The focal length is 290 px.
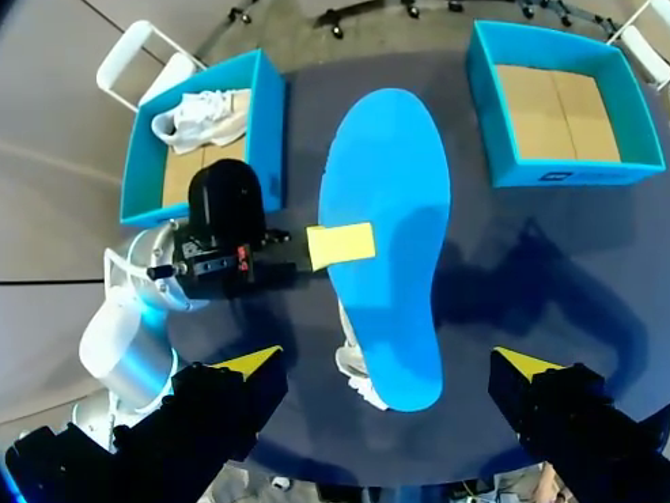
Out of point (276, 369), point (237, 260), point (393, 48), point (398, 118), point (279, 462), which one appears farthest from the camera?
point (393, 48)

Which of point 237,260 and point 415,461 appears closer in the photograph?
point 237,260

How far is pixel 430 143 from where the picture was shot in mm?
167

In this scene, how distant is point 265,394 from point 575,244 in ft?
1.95

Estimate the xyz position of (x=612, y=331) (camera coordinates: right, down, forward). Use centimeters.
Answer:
(58.2, 18.1, 37.9)

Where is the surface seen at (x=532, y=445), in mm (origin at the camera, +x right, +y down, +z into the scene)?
(61, 66, 61)

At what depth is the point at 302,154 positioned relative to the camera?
559 millimetres

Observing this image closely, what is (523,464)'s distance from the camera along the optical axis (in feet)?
1.35

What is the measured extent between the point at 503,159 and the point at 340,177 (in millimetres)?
339

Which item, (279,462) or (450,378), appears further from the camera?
(279,462)

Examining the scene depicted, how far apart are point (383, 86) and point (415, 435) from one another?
0.73 m

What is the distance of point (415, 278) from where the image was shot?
0.18 metres

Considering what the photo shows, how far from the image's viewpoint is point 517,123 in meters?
0.45

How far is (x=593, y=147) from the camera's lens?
0.40 metres

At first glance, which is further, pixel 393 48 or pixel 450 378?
pixel 393 48

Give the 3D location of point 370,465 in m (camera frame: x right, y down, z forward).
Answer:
(0.053, 0.473, 0.502)

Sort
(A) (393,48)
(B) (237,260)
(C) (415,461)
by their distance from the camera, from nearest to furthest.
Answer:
(B) (237,260)
(C) (415,461)
(A) (393,48)

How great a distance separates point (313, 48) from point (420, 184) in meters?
1.75

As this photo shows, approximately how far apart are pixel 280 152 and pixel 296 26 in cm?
159.6

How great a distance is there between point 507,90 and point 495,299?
1.437 ft

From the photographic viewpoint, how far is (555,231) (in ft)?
1.41

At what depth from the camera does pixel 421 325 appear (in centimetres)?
18.7

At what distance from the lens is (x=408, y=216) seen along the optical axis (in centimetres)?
17.3
